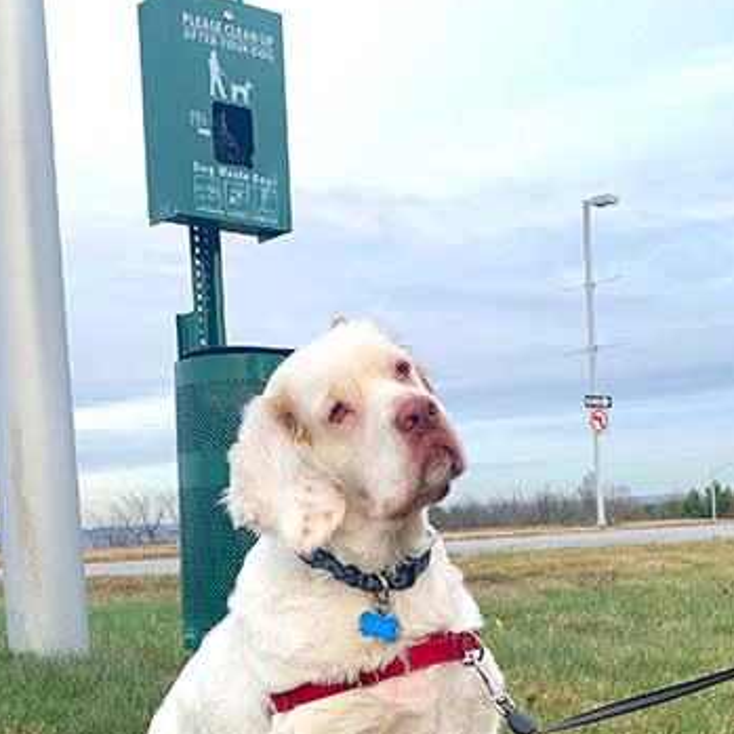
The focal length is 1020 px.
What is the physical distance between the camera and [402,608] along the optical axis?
242 centimetres

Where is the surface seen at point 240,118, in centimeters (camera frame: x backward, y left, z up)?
(-608, 73, 143)

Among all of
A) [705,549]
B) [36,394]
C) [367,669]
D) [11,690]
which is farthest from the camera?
[705,549]

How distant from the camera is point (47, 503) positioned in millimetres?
5965

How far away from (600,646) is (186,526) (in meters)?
2.41

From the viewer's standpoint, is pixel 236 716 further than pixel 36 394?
No

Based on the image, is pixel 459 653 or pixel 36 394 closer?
pixel 459 653

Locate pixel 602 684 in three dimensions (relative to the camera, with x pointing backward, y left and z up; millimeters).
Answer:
(-4801, -1126, -1518)

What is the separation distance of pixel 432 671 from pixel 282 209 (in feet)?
13.9

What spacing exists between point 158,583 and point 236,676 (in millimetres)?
10059

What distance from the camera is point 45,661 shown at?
5.65 metres

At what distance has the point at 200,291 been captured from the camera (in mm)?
6044

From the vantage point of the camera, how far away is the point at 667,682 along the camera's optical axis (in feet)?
15.8

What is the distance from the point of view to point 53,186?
620cm

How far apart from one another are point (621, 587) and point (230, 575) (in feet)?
14.3

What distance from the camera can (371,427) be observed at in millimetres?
2357

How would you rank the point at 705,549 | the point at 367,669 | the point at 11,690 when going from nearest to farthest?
the point at 367,669
the point at 11,690
the point at 705,549

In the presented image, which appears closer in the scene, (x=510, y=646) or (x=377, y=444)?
(x=377, y=444)

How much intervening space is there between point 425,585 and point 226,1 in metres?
4.55

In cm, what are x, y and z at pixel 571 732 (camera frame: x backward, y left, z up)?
(-398, -81, -146)

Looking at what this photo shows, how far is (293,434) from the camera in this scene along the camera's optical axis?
96.2 inches

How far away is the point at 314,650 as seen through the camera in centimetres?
235

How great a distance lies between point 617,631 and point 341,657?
4.40 m
